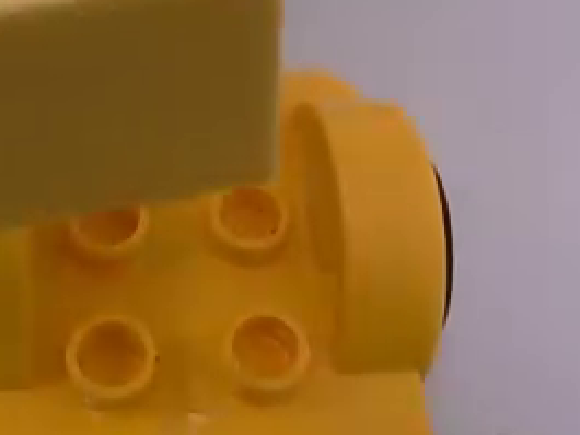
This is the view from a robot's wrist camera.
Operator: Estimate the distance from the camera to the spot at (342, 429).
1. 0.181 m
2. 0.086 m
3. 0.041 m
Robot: 2
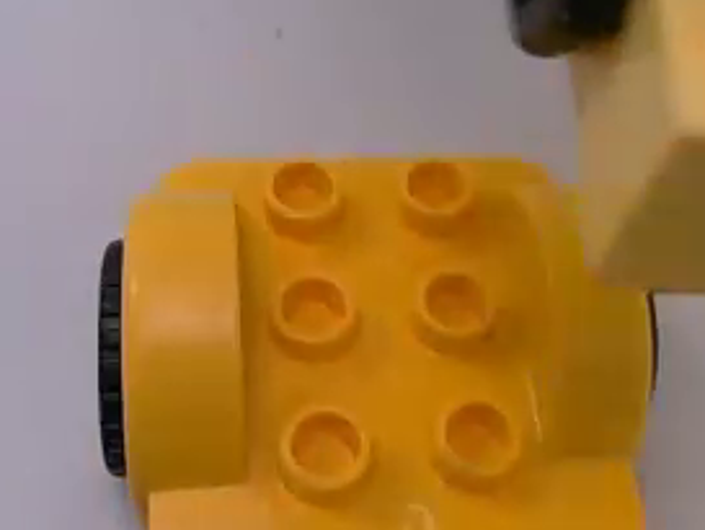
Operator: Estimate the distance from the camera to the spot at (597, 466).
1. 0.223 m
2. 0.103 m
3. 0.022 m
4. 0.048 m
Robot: 2
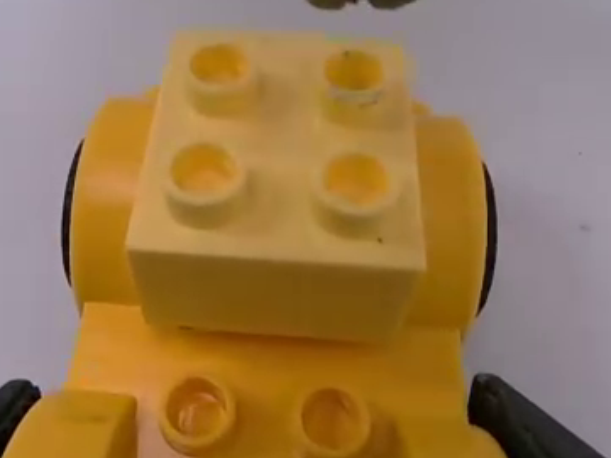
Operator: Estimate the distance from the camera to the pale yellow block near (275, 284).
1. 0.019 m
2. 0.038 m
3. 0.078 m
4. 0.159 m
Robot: 3
